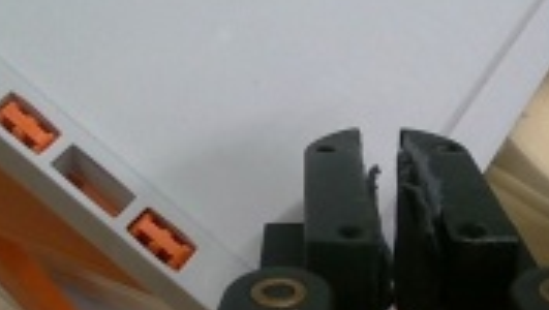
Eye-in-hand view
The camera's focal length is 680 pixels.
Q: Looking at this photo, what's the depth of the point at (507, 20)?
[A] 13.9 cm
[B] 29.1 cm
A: A
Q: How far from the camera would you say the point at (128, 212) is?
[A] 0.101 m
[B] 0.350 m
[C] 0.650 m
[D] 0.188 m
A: A
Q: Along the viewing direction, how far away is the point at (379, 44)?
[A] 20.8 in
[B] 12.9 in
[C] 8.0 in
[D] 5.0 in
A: D
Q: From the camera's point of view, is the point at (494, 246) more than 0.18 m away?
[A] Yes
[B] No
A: B
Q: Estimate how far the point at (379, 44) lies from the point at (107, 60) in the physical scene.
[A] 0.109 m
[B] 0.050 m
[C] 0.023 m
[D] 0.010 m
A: B
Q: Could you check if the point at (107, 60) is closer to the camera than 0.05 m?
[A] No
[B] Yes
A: A
